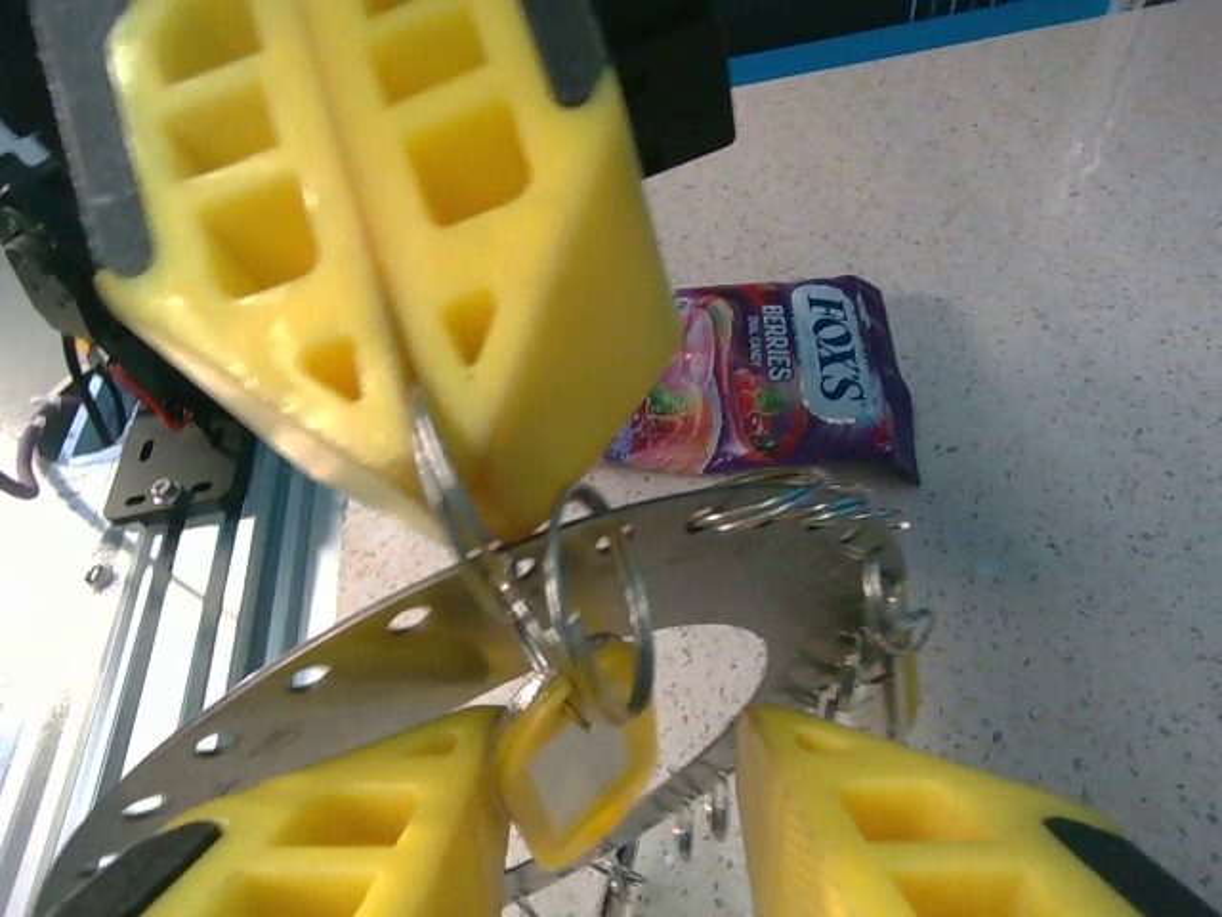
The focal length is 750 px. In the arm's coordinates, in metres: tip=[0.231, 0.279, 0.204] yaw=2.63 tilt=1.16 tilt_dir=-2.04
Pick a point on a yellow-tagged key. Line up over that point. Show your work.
Yellow-tagged key: pixel (569, 774)
Where the gripper would land: (625, 743)
Gap right in the picture ≈ -0.006 m
Gap up in the picture ≈ -0.005 m
Picture right, in the arm's axes = (cos(yaw), sin(yaw)) = (cos(2.63), sin(2.63)) = (-0.872, 0.490)
Picture up, in the arm's axes = (-sin(yaw), cos(yaw)) = (-0.490, -0.872)
Move = gap right * picture right + gap up * picture up = -0.006 * (-0.872, 0.490) + (-0.005) * (-0.490, -0.872) = (0.008, 0.001) m
Target = tip + move = (0.231, 0.279) + (0.008, 0.001) = (0.239, 0.280) m
Length of the move = sqrt(0.008^2 + 0.001^2) = 0.008 m
Lined up before the move (within 0.02 m)? 0.008 < 0.02, so yes
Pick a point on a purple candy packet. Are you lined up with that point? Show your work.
Purple candy packet: pixel (783, 377)
Where the gripper would land: (625, 743)
Gap right in the picture ≈ 0.063 m
Gap up in the picture ≈ 0.226 m
Picture right, in the arm's axes = (cos(yaw), sin(yaw)) = (cos(2.63), sin(2.63)) = (-0.872, 0.490)
Picture up, in the arm's axes = (-sin(yaw), cos(yaw)) = (-0.490, -0.872)
Move = gap right * picture right + gap up * picture up = 0.063 * (-0.872, 0.490) + 0.226 * (-0.490, -0.872) = (-0.166, -0.166) m
Target = tip + move = (0.231, 0.279) + (-0.166, -0.166) = (0.065, 0.113) m
Length of the move = sqrt((-0.166)^2 + (-0.166)^2) = 0.235 m
Lined up (within 0.02 m)? 0.235 >= 0.02, so no
